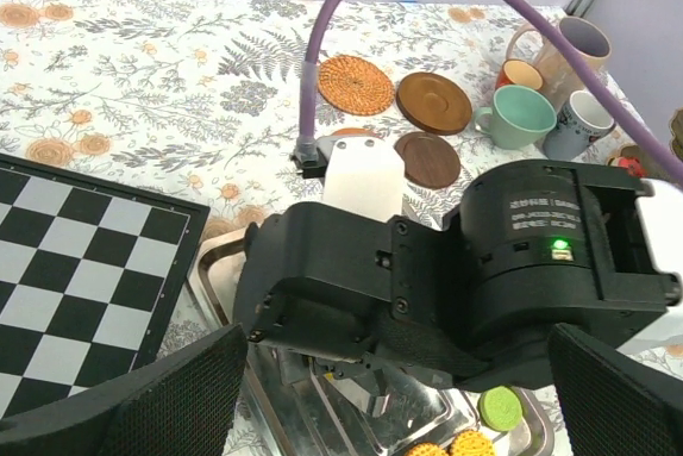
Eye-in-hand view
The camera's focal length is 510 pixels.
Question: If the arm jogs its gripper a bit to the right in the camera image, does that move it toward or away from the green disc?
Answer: toward

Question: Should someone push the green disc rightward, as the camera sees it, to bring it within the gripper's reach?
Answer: no

